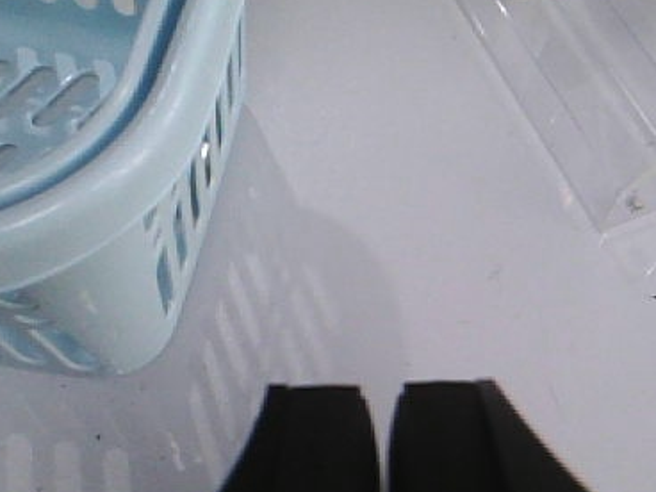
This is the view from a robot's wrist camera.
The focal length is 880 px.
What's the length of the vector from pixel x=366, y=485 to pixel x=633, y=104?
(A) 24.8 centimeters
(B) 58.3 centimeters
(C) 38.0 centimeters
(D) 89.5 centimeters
C
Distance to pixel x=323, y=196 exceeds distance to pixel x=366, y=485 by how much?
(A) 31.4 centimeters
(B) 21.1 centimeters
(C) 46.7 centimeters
A
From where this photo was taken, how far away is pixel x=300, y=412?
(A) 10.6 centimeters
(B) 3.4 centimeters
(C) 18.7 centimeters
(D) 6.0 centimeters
A
